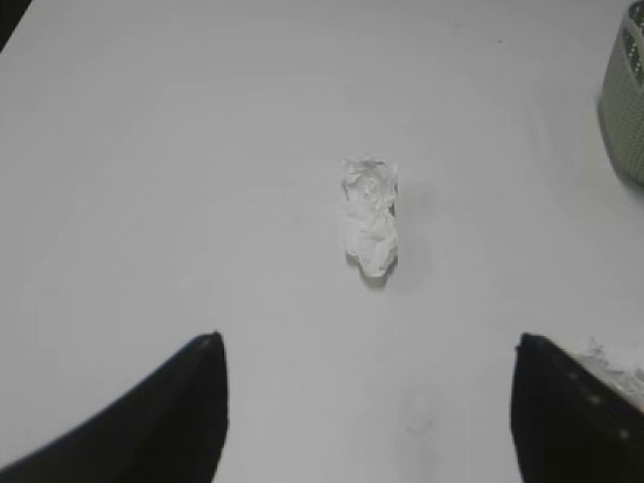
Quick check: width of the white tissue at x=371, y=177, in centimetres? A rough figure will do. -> around 4 centimetres
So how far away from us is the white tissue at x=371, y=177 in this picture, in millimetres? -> around 426 millimetres
